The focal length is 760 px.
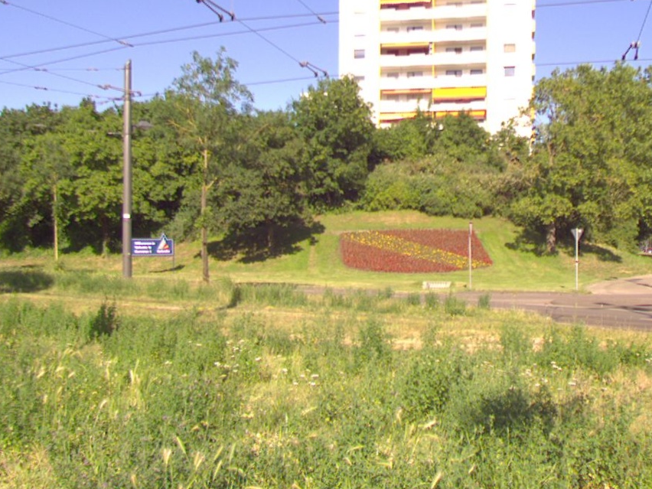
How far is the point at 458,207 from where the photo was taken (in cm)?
5236

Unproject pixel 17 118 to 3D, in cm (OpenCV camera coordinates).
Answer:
(-2485, -996, 6365)

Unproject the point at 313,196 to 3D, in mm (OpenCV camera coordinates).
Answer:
(-833, -3344, 54804)

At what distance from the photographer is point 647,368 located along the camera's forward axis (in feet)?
30.3

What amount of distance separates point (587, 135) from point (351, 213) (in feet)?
55.9

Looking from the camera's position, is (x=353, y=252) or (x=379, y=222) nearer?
(x=353, y=252)

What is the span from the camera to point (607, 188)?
4512 cm

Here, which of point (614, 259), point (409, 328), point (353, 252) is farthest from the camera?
point (614, 259)

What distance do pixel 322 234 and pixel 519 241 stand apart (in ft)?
43.0

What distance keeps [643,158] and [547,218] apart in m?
30.9

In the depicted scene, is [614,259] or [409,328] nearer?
[409,328]

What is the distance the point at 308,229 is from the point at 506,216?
14.4 metres

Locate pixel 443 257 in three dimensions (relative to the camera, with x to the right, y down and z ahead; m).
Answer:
(7.08, 0.76, 45.54)

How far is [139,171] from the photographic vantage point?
60294mm

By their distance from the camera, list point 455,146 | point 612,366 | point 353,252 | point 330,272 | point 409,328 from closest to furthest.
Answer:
point 612,366
point 409,328
point 330,272
point 353,252
point 455,146

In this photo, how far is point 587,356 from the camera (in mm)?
8904

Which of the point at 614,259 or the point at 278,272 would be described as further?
the point at 614,259

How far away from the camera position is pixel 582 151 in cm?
4293

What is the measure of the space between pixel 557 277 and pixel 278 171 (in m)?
17.0

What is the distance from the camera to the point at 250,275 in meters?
45.3

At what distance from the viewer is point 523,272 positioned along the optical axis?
43723 millimetres

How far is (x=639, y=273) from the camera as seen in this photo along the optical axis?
47.0 m

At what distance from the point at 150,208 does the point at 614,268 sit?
36.1 m
